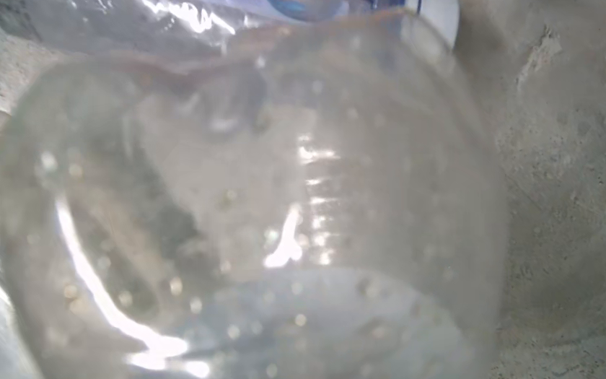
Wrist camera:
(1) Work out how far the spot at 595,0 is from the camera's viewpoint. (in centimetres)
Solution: Around 19.8 cm.
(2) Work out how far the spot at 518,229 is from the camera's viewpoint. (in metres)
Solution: Around 0.200 m.
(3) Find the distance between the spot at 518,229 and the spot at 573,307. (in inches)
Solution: Around 1.5 in.
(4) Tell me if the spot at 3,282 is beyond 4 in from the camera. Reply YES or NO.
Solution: YES.
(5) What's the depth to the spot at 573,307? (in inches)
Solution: Around 7.9 in.
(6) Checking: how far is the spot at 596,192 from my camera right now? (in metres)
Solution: Around 0.200 m.
